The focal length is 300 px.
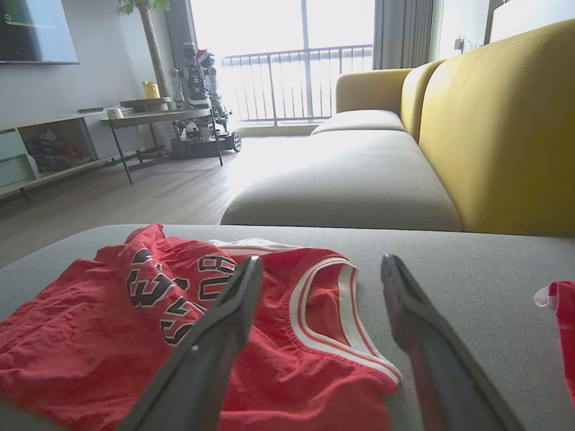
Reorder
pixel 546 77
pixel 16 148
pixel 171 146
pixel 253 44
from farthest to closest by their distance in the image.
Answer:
pixel 253 44
pixel 171 146
pixel 16 148
pixel 546 77

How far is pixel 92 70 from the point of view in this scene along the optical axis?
275.1 centimetres

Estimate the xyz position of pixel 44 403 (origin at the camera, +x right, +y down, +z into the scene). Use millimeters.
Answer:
(-190, 147, 243)

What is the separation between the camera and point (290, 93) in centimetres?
375.8

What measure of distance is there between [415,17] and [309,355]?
3.668 meters

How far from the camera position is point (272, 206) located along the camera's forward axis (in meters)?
0.706

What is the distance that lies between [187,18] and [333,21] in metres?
1.675

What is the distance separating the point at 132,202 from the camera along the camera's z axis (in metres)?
1.963

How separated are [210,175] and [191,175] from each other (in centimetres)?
14.4

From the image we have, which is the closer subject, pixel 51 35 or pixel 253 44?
pixel 51 35

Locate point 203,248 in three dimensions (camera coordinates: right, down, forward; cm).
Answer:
(-10.0, 4.1, 37.7)

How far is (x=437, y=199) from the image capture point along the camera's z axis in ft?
2.074

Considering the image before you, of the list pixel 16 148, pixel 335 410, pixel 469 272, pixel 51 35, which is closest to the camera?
pixel 335 410

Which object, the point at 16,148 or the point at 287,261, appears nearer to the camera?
the point at 287,261

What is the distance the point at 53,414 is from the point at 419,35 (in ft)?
12.246

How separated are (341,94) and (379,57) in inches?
37.87

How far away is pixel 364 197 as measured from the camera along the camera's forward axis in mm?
661

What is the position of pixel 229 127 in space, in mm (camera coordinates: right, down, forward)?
(-584, -907, 3147)

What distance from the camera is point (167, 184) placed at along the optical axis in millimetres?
2251

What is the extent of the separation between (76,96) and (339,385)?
3.246 meters

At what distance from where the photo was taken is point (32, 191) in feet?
7.954

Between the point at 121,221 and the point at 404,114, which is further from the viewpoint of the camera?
the point at 404,114

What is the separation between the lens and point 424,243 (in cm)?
40.3
